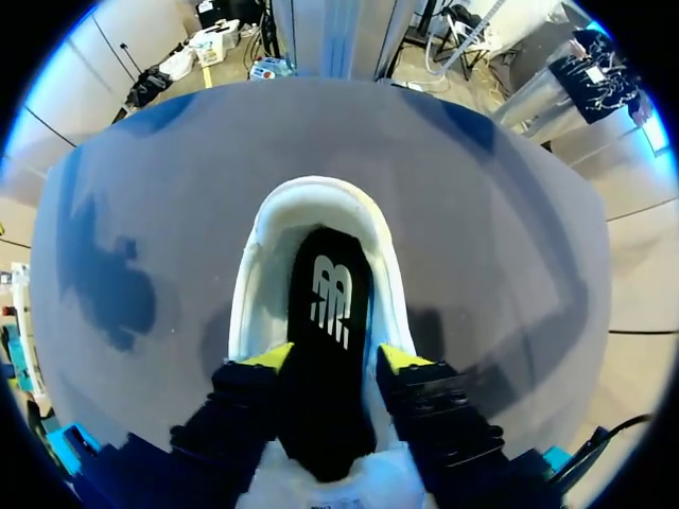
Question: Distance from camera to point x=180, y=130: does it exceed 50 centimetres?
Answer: No

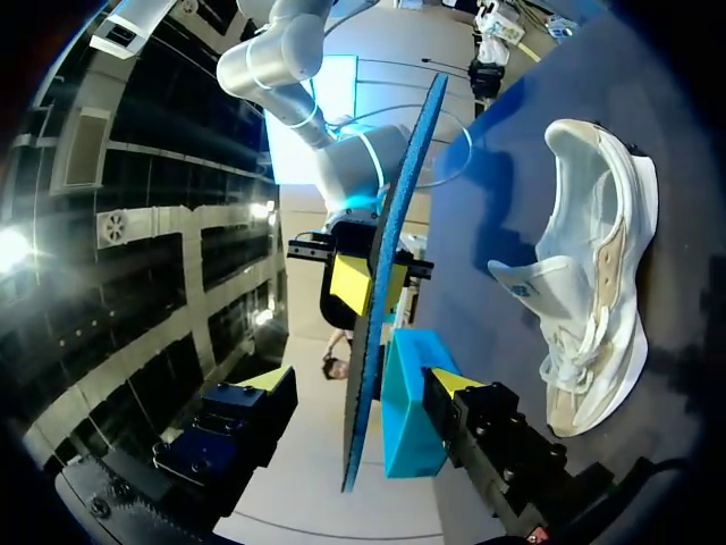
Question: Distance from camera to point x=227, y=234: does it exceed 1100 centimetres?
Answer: No

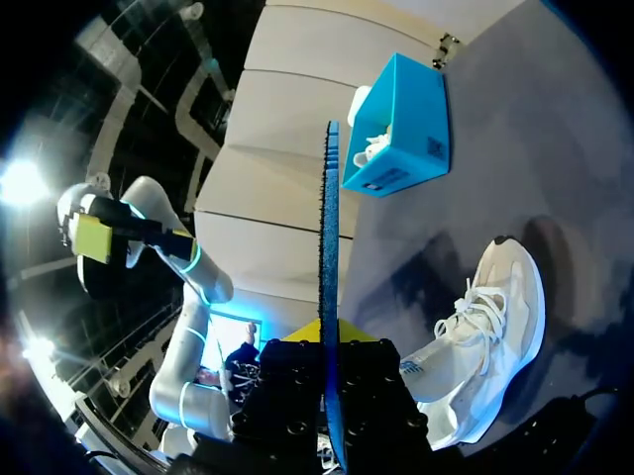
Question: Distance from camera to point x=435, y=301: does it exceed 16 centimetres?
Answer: Yes

